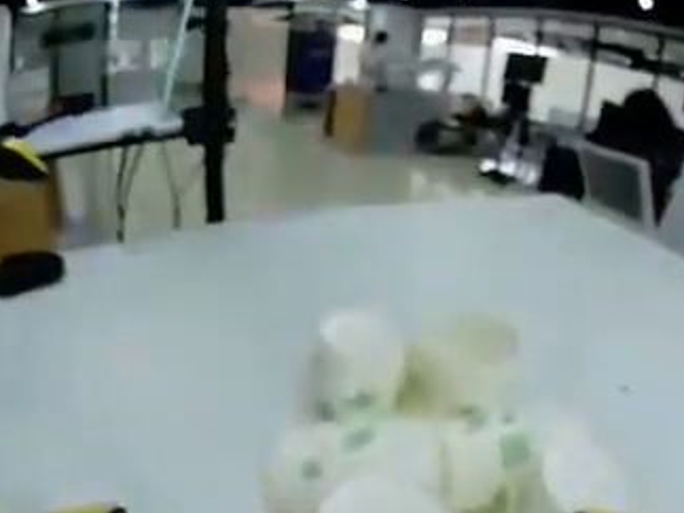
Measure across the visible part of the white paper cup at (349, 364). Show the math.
Physical span ≈ 5.3 cm
Edge pixels: (312, 364), (405, 364)
Span in pixels = 405 − 312 = 93 px
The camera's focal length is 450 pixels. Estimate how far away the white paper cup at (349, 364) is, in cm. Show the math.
Distance from the camera = focal length × physical span ÷ span in pixels = 450 × 5.3 ÷ 93 = 25.6 cm
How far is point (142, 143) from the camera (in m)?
0.49
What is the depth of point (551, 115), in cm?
484.4
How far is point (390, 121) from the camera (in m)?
4.82
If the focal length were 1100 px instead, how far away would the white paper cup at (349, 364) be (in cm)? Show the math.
Distance from the camera = focal length × physical span ÷ span in pixels = 1100 × 5.3 ÷ 93 = 62.7 cm
